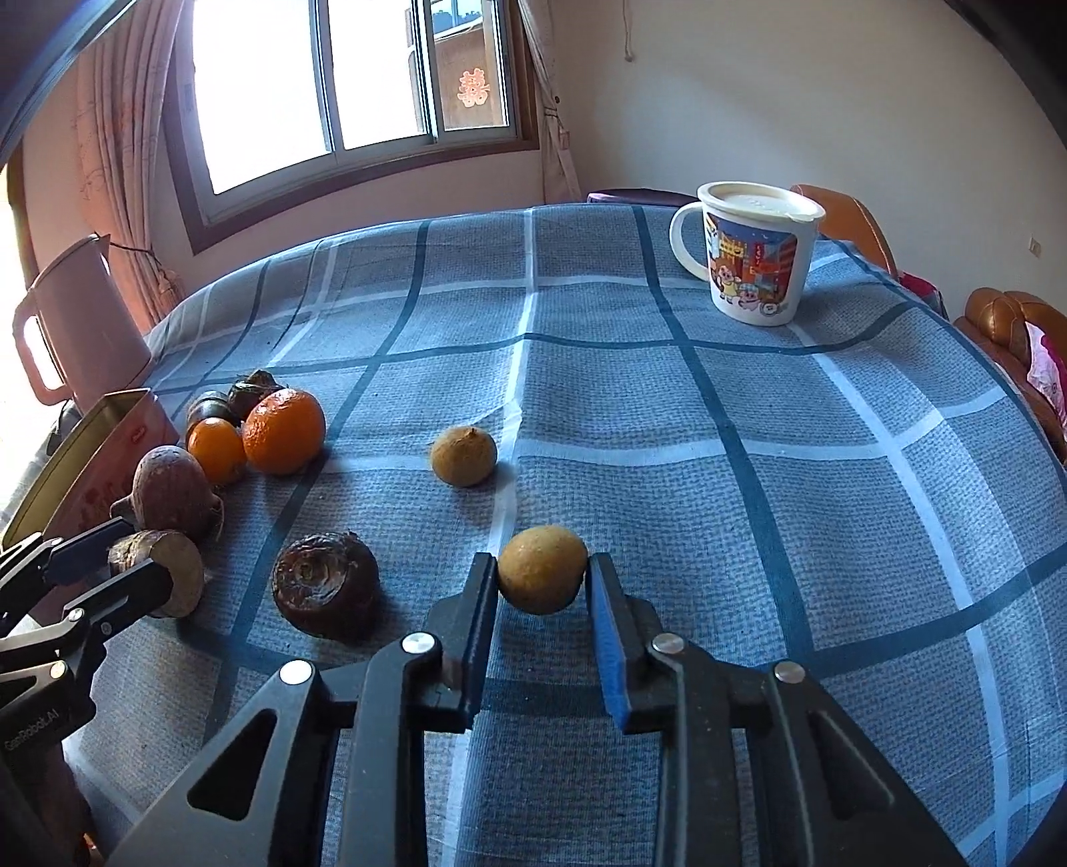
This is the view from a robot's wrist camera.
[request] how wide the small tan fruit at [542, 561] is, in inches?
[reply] 1.0 inches
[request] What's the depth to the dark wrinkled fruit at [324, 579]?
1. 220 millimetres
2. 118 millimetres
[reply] 2
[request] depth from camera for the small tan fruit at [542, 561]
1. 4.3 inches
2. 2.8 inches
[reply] 1
